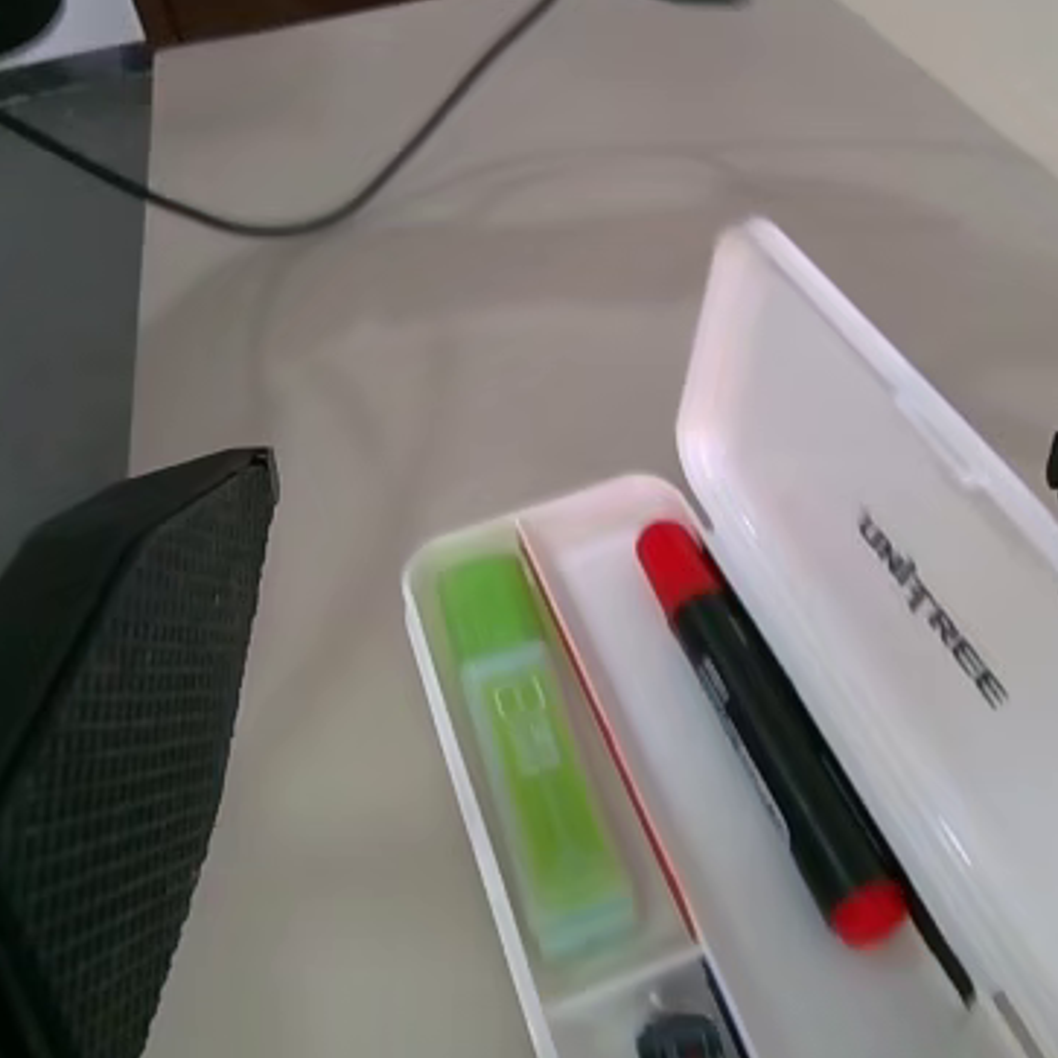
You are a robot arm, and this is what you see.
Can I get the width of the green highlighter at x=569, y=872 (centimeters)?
2.3 cm

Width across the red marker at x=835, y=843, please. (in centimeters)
1.8 cm

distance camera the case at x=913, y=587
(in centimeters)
24.7 cm

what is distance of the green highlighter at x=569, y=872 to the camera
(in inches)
10.2 in

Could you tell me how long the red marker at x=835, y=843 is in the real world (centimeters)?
12.3 cm

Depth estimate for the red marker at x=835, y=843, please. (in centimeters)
25.1 cm

